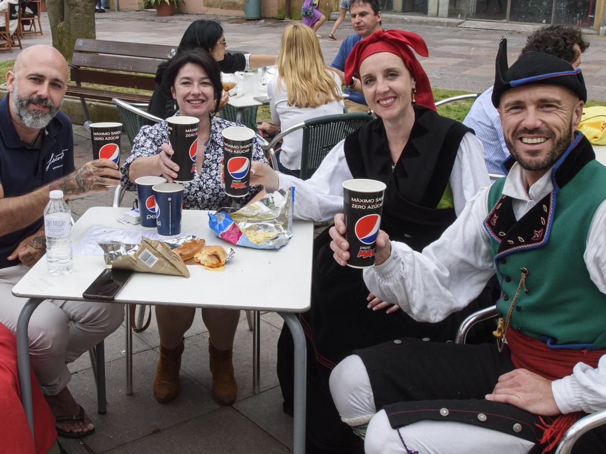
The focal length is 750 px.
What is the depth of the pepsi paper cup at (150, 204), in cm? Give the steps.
Edges: (155, 175), (143, 226)
Physical size ≈ 18.6 cm
Size in the image = √((155 - 143)² + (226 - 175)²) = 52 px
Depth = focal length × physical size / size in the image = 750 × 18.6 / 52 = 268.3 cm
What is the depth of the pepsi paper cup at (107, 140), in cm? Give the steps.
Edges: (116, 122), (116, 164)
Physical size ≈ 15.0 cm
Size in the image = 164 - 122 = 42 px
Depth = focal length × physical size / size in the image = 750 × 15.0 / 42 = 267.9 cm
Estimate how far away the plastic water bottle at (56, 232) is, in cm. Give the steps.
Edges: (57, 189), (58, 275)
Physical size ≈ 26.8 cm
Size in the image = √((58 - 57)² + (275 - 189)²) = 86 px
Depth = focal length × physical size / size in the image = 750 × 26.8 / 86 = 233.7 cm
